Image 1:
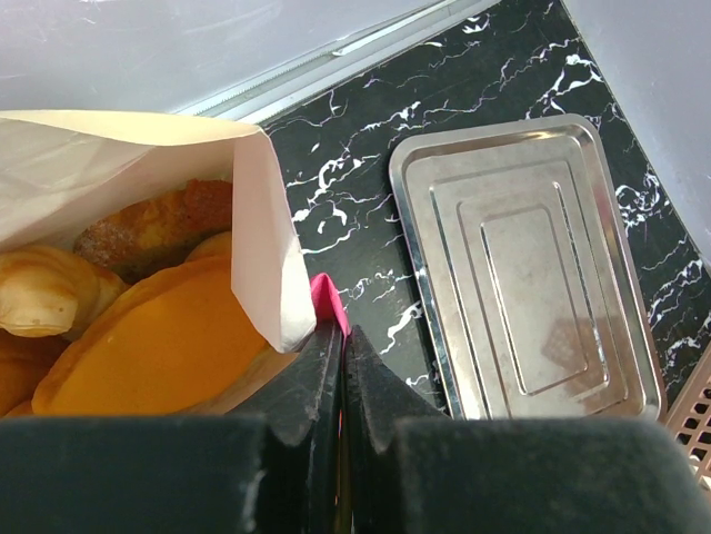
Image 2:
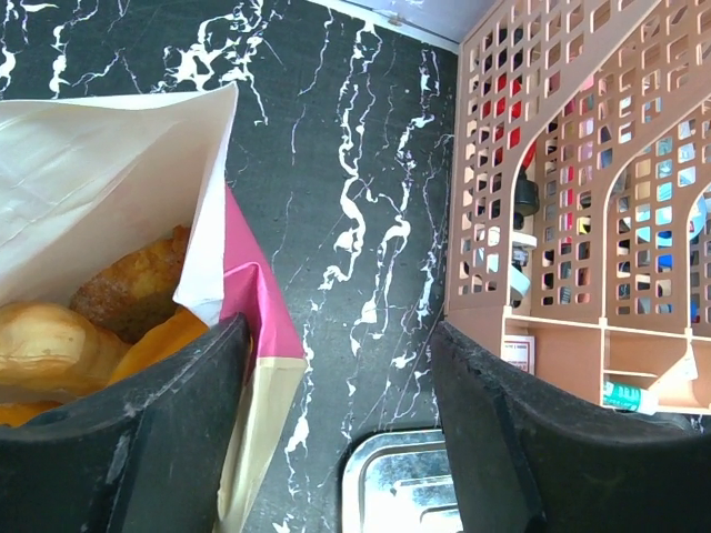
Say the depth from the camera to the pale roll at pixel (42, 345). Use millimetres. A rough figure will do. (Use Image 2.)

204

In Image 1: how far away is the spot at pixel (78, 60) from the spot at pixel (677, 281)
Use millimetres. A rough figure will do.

615

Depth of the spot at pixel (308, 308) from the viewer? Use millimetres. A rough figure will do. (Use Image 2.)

378

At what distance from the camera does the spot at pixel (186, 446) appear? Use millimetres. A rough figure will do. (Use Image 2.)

97

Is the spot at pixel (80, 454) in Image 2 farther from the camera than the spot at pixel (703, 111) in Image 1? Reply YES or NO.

NO

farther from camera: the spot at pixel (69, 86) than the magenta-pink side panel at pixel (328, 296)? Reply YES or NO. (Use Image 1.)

YES

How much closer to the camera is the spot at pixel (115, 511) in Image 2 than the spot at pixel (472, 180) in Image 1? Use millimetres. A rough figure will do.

398

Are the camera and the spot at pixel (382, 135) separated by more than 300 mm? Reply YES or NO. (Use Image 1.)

YES

